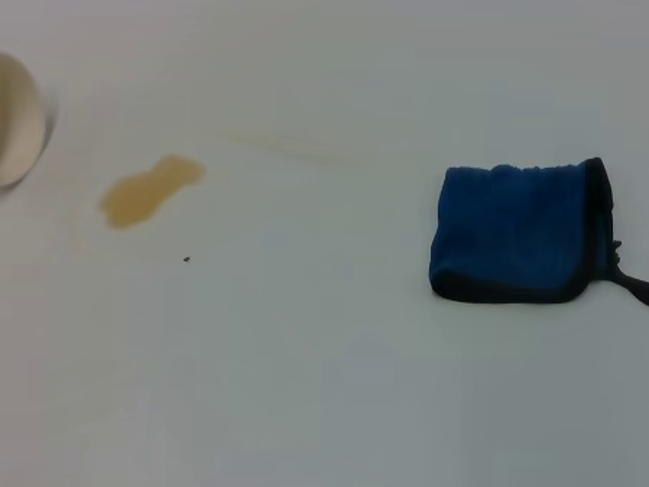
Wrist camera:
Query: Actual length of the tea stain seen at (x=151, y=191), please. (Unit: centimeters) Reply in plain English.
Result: In the real world, the longest dimension of the tea stain seen at (x=151, y=191) is about 8 cm.
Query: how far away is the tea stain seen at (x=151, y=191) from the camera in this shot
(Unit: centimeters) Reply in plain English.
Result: The estimated depth of the tea stain seen at (x=151, y=191) from the camera is 63 cm.
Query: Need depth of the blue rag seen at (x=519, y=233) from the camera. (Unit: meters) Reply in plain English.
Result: From where the picture was taken, the blue rag seen at (x=519, y=233) is about 0.59 m away.
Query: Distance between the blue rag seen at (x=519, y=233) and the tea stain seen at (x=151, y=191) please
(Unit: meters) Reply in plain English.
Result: The blue rag seen at (x=519, y=233) and the tea stain seen at (x=151, y=191) are 0.26 m apart.
